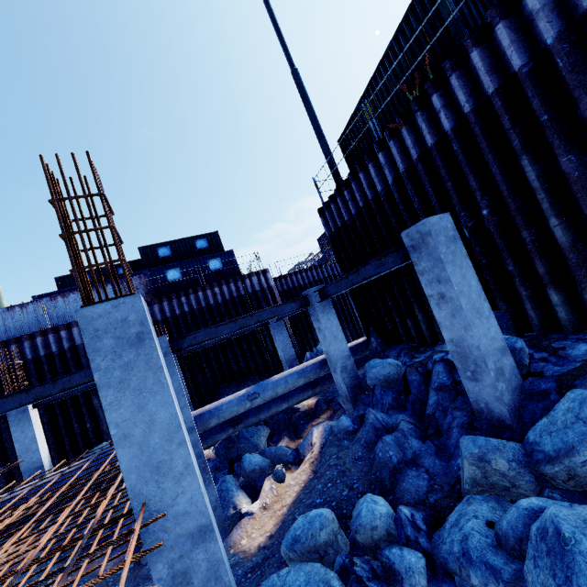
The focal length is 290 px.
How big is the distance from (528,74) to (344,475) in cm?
813

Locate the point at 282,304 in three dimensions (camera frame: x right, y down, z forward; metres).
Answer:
(-0.34, 0.34, 9.34)

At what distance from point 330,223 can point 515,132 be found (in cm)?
668

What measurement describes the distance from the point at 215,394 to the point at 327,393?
6897mm

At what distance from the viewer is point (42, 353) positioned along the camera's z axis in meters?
14.5

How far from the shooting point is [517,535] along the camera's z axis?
295 centimetres

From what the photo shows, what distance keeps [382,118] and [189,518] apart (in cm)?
1139

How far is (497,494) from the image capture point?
393 cm

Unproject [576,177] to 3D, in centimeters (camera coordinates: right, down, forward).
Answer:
(474, -195, 492)

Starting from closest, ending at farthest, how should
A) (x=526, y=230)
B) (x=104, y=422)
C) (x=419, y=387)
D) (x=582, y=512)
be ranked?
(x=582, y=512) < (x=526, y=230) < (x=419, y=387) < (x=104, y=422)

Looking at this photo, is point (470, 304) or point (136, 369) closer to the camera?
point (136, 369)

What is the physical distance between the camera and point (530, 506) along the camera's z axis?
3.04 metres

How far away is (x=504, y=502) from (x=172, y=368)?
704 cm

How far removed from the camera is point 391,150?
27.0 ft

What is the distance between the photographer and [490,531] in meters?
3.28

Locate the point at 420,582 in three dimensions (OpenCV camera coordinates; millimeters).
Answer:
(1453, 3310, 3357)

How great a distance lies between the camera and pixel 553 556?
238 centimetres

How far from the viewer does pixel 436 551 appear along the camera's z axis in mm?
3654

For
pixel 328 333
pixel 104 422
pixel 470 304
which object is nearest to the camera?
pixel 470 304

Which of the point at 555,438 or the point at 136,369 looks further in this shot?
the point at 555,438

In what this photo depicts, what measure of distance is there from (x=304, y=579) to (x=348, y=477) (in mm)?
2492

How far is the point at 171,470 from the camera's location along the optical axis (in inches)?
115

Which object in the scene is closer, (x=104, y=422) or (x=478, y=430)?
(x=478, y=430)
